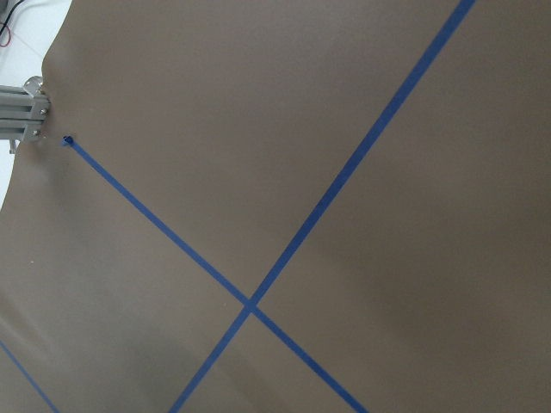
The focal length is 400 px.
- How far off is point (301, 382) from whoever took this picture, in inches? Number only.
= 17.1
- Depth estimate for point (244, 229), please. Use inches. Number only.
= 17.1
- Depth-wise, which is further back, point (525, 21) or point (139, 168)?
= point (139, 168)
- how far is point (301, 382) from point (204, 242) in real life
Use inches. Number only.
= 7.4
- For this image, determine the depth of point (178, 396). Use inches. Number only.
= 20.2
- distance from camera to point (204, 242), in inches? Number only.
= 18.1
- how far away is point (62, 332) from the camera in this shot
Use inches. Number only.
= 23.4
